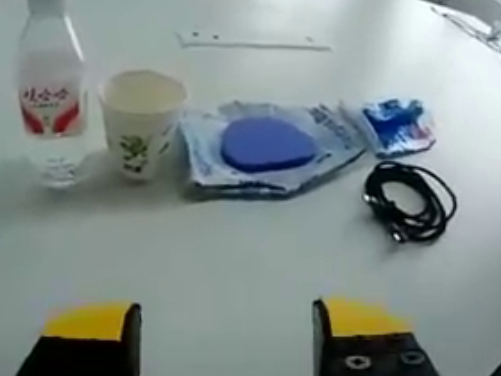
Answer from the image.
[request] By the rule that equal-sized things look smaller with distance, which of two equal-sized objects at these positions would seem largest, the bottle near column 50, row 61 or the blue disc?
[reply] the bottle
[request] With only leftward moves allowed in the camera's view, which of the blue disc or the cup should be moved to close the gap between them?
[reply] the blue disc
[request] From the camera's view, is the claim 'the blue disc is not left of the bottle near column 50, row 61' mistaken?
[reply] no
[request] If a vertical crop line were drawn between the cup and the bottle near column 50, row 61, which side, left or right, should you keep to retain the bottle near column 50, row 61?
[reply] left
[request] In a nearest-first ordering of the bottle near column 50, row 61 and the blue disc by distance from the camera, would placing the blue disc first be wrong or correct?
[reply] wrong
